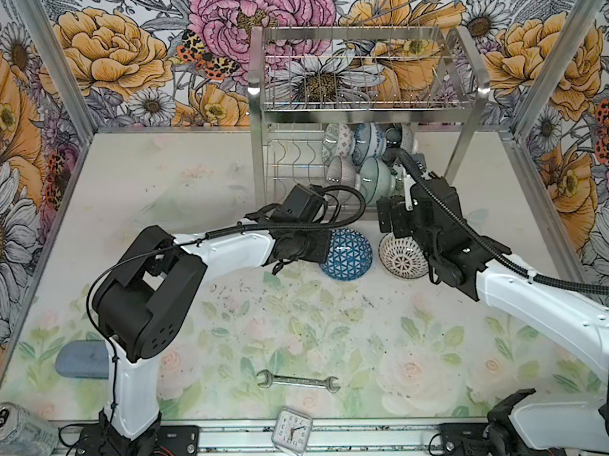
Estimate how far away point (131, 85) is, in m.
1.148
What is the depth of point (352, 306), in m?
0.917
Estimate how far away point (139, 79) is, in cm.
113.7
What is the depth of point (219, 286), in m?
0.940
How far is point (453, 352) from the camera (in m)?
0.864
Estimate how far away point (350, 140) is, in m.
1.066
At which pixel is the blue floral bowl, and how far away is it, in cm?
(365, 132), 113.5 cm
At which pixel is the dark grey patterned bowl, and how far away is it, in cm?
(392, 138), 114.1 cm
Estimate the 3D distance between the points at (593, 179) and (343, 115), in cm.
58.1
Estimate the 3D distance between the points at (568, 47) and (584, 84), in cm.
9.8
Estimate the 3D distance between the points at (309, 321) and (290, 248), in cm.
24.0
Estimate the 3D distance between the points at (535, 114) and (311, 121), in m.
0.696
